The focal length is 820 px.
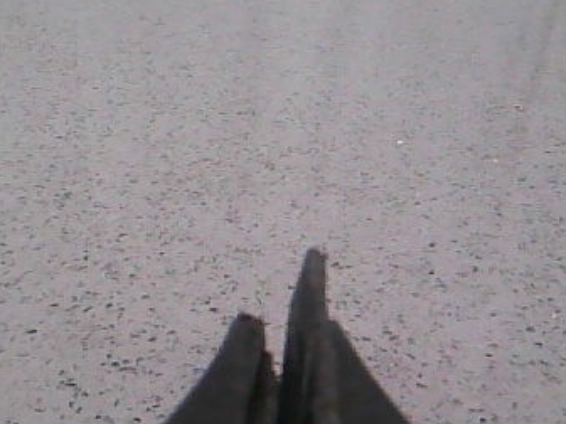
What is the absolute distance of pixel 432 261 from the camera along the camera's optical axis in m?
0.30

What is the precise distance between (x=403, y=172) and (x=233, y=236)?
97 millimetres

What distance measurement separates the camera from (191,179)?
1.139 ft

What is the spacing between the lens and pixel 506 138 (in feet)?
1.33

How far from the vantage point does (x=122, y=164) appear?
0.36 m

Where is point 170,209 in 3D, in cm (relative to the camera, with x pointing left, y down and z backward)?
(4.4, -0.1, -32.2)

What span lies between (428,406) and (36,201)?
0.17 m

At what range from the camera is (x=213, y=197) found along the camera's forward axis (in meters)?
0.33

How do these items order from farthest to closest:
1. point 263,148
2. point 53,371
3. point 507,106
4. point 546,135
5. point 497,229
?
point 507,106, point 546,135, point 263,148, point 497,229, point 53,371

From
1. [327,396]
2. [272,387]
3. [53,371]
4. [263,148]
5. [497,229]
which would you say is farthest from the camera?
[263,148]

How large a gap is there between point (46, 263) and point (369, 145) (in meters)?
0.17

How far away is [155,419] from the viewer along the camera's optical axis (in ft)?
0.72

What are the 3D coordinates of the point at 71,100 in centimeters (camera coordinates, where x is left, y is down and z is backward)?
(10.7, -5.7, -41.8)

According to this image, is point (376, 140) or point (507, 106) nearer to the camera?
point (376, 140)

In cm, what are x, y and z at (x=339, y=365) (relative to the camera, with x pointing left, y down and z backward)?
(-0.7, 1.9, -10.1)

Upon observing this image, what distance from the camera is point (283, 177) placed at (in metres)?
0.35

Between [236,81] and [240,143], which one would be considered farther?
[236,81]

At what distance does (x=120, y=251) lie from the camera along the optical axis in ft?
0.96

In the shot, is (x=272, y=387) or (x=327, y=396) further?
(x=272, y=387)

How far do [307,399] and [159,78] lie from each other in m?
0.38

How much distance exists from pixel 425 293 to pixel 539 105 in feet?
0.71

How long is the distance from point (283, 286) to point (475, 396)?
0.244 feet

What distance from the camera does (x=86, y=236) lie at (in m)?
0.30
